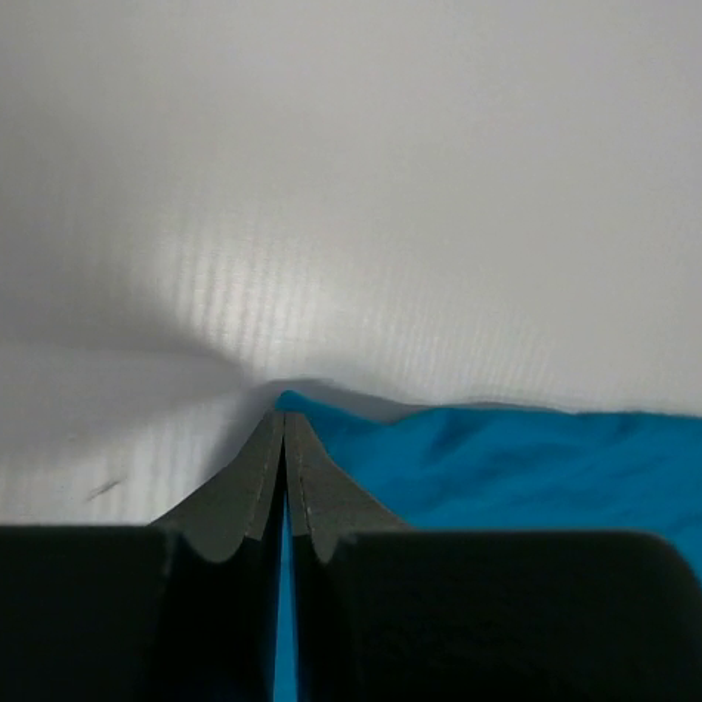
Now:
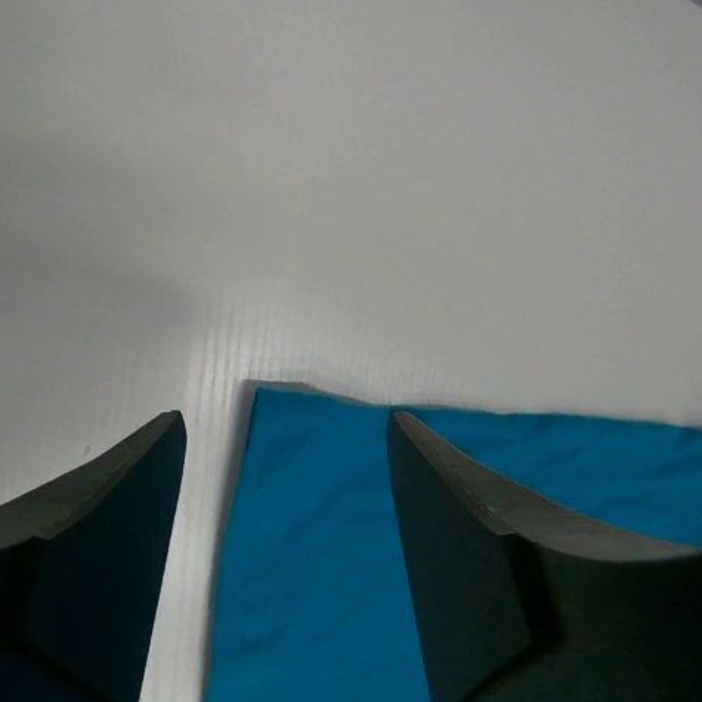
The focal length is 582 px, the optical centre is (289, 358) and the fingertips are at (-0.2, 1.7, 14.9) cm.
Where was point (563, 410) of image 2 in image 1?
[647, 408]
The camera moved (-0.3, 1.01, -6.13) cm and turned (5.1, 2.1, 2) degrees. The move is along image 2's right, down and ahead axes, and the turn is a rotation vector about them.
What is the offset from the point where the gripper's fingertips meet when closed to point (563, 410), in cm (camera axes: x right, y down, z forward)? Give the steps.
Match in image 1: (647, 408)
Lens distortion: small
Without the rotation = (647, 408) rotated by (-5.1, -2.1, -2) degrees = (624, 447)
Shift in x = 624 - 563 = 61 px
Pixels from centre = 624 - 289 = 335 px
Depth = (focal length * move right - pixels from centre * move ahead) / shift = (582 * (-0.3) - 335 * (-6.13)) / 61 = (-174.6 - (-2053.55)) / 61 = 1878.95 / 61 = 30.8 cm
Right of the camera = (x - centre x) * depth / focal length = (563 - 289) * 30.8 / 582 = 14.5 cm
Down from the camera = (y - centre y) * depth / focal length = (410 - 358) * 30.8 / 582 = 2.8 cm
From the fingertips = (right, down, depth) - fingertips = (14.5, 2.8, 30.8) - (-0.2, 1.7, 14.9) = (14.7, 1.1, 15.9) cm
If I closed now, would that point be between the fingertips? no
